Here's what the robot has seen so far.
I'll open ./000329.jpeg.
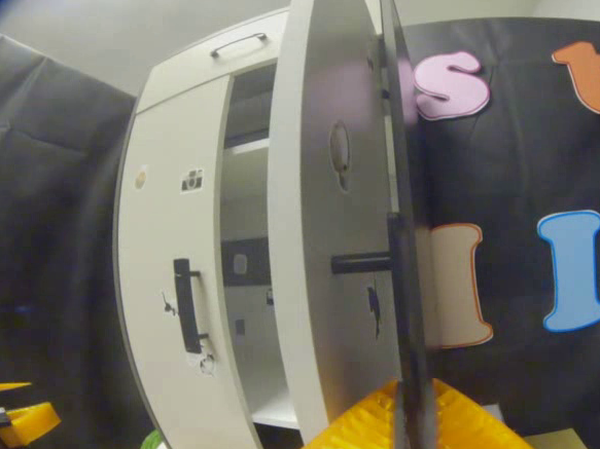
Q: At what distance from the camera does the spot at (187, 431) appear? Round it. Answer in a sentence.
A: Looking through the camera, the spot at (187, 431) is about 32 cm away.
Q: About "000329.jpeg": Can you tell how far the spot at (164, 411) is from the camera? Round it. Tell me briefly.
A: The depth of the spot at (164, 411) is 34 cm.
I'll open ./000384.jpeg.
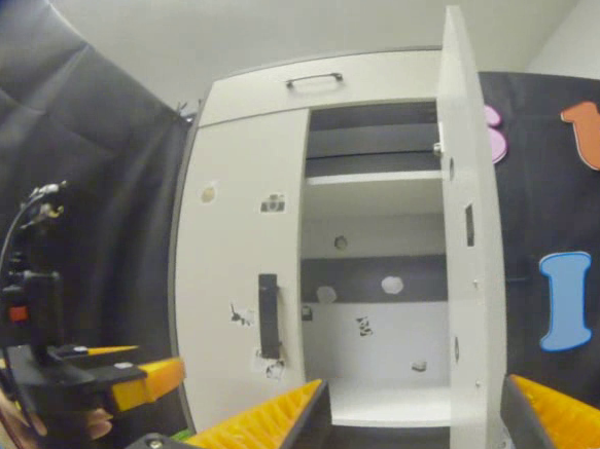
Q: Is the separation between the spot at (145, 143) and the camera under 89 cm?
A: no
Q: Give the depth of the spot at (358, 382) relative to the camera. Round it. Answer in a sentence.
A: From where the picture was taken, the spot at (358, 382) is about 76 cm away.
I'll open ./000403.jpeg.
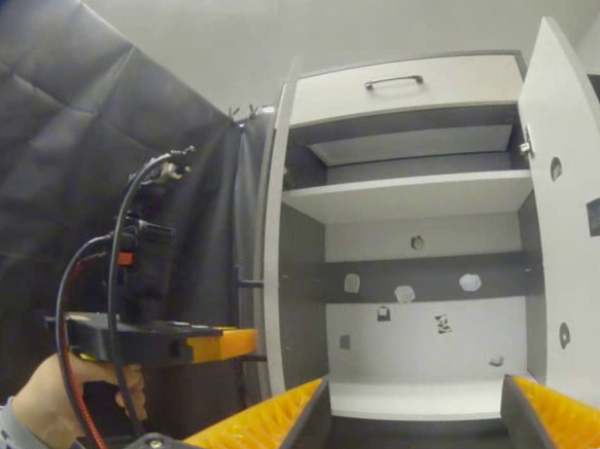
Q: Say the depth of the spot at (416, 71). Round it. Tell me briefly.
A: The spot at (416, 71) is at a depth of 63 cm.
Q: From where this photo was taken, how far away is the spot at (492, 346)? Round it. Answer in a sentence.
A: From the lens, the spot at (492, 346) is about 70 cm away.
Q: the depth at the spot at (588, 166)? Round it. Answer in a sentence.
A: Seen from the camera, the spot at (588, 166) lies at a depth of 24 cm.
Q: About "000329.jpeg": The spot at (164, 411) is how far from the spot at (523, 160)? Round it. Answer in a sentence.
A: The distance separating the spot at (523, 160) and the spot at (164, 411) is roughly 57 cm.
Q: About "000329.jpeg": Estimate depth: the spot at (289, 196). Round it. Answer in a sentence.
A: Measured from the camera, the spot at (289, 196) is 13 cm away.
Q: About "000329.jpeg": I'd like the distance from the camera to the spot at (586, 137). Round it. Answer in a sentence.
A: The distance from the camera to the spot at (586, 137) is 29 cm.
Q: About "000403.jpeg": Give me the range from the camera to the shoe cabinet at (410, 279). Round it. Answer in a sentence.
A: The camera's distance to the shoe cabinet at (410, 279) comes out to 83 cm.
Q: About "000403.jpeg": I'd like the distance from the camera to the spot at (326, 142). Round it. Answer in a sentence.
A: Looking through the camera, the spot at (326, 142) is about 80 cm away.
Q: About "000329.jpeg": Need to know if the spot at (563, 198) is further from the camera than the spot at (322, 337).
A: yes
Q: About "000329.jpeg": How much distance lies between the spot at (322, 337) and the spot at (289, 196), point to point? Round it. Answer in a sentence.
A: Taking depth into account, the spot at (322, 337) and the spot at (289, 196) are 6 cm apart.
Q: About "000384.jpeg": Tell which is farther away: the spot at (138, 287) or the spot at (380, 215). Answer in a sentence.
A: Between the spot at (380, 215) and the spot at (138, 287), the one that lies farther from the camera is the spot at (138, 287).
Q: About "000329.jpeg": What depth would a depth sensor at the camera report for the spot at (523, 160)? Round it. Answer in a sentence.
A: Looking through the camera, the spot at (523, 160) is about 31 cm away.
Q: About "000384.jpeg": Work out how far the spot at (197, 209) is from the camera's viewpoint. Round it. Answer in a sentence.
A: The distance from the camera to the spot at (197, 209) is 57 cm.
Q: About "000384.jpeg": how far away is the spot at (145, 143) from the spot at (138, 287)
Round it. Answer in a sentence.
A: The real-world distance between the spot at (138, 287) and the spot at (145, 143) is approximately 62 cm.
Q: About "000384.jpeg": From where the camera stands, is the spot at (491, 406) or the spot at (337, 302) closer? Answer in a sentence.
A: In the depth comparison of the spot at (491, 406) and the spot at (337, 302), the closer one is the spot at (491, 406).
